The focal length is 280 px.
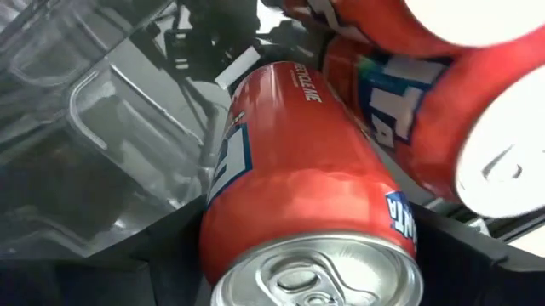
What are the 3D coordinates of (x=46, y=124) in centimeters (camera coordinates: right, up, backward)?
(-15.1, 2.0, -18.2)

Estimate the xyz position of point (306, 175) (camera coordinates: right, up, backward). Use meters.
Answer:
(0.008, -0.005, -0.070)

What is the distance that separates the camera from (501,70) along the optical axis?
7.2 cm

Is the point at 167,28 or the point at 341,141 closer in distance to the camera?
the point at 341,141

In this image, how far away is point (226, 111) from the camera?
202 millimetres

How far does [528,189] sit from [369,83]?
65 mm

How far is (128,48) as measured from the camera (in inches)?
6.63

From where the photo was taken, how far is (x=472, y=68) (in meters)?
0.08

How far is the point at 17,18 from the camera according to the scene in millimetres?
155

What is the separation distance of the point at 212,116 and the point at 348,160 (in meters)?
0.14

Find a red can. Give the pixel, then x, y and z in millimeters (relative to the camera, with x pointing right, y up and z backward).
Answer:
[297, 170], at (6, -4, -72)

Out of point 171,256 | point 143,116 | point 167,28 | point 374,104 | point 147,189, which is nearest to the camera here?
point 171,256

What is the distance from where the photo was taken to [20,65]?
6.48 inches

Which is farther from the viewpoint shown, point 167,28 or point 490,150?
point 167,28

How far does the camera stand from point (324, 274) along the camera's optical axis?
0.235 ft

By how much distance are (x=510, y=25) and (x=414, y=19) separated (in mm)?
25

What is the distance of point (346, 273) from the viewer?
0.07 meters

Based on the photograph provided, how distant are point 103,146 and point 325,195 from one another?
0.19 meters
